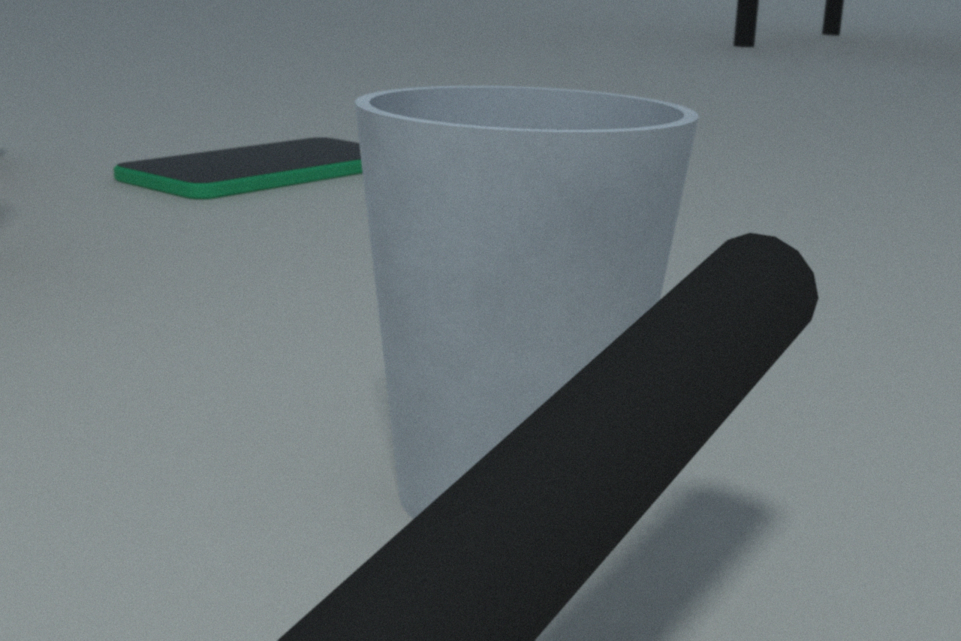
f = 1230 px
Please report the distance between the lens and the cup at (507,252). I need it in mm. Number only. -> 240
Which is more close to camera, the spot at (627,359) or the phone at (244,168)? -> spot at (627,359)
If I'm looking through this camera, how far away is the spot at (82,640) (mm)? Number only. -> 226
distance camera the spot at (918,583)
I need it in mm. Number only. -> 258
